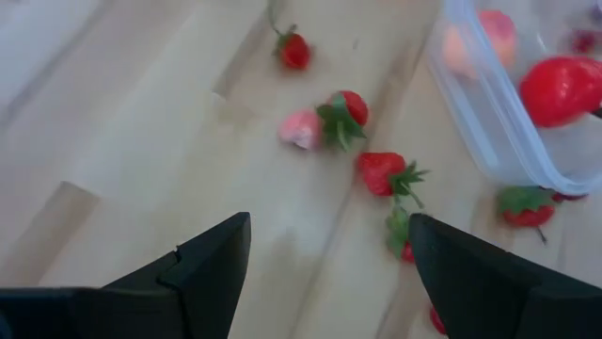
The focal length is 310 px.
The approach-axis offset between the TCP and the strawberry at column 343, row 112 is 11.0 centimeters.
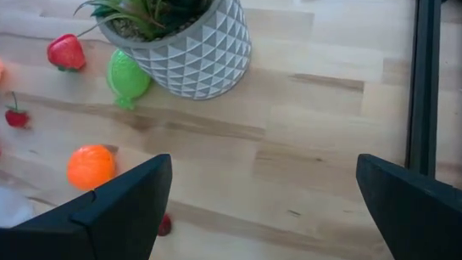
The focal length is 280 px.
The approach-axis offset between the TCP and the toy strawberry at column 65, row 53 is 28.1 centimeters.
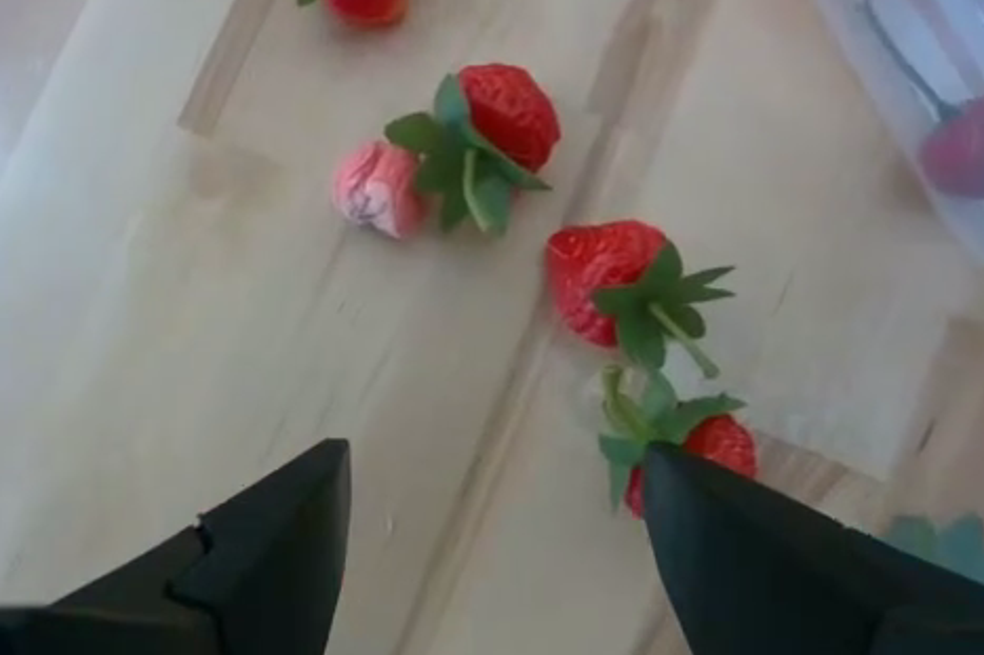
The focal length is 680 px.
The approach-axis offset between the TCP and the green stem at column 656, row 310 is 6.1 centimeters.
